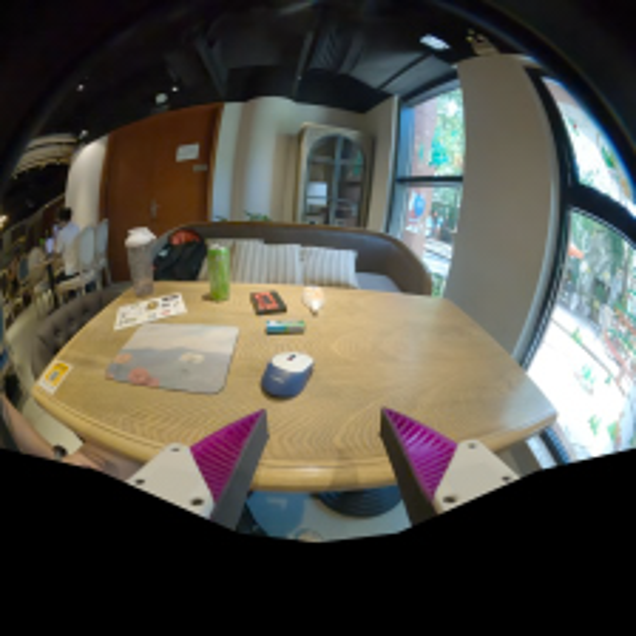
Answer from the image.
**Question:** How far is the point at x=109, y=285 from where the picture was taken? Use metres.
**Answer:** It's roughly 2.627 m from the lens.

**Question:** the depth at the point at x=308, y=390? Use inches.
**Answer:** About 15.3 in from the camera.

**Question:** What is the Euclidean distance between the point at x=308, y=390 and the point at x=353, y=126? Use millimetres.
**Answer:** 3522 mm

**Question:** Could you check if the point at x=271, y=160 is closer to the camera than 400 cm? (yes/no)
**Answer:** yes

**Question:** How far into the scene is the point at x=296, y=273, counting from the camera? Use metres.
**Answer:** Close to 1.420 m.

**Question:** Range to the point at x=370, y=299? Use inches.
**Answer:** It's roughly 30.6 in from the lens.

